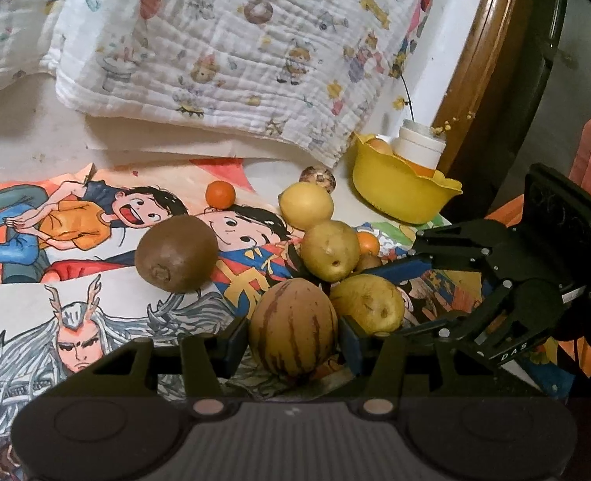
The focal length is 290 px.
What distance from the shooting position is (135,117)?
21.5 cm

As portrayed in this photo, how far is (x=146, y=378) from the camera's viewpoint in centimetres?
6.8

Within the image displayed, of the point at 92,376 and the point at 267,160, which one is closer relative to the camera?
the point at 92,376

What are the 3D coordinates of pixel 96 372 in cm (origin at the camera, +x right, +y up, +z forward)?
(-6.1, -3.9, 6.5)

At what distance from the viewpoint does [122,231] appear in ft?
0.728

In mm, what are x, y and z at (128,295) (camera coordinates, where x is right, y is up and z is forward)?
(-113, -36, 171)

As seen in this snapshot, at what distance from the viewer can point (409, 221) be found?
46.1 centimetres

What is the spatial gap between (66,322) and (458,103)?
683mm

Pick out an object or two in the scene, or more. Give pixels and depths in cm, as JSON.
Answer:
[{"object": "yellow bowl", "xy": [396, 190], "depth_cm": 42.4}, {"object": "cartoon poster", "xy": [57, 231], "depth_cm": 18.3}, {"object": "printed cloth", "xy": [231, 47], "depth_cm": 25.2}, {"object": "striped tan melon", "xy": [293, 327], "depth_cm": 13.9}, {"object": "brown kiwi", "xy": [176, 253], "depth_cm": 17.2}, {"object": "yellow lemon", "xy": [306, 204], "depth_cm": 31.0}]

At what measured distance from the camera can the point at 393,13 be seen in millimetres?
321

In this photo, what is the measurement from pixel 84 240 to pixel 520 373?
0.442 metres

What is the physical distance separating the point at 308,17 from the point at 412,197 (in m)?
0.301

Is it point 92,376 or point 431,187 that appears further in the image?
point 431,187

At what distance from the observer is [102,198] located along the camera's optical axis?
0.797 feet

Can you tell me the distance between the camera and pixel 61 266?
0.163 metres

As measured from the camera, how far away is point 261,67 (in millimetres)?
292

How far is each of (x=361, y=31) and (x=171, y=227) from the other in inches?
14.53

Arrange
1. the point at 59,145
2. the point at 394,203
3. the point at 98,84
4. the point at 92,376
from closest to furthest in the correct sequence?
the point at 92,376
the point at 98,84
the point at 59,145
the point at 394,203
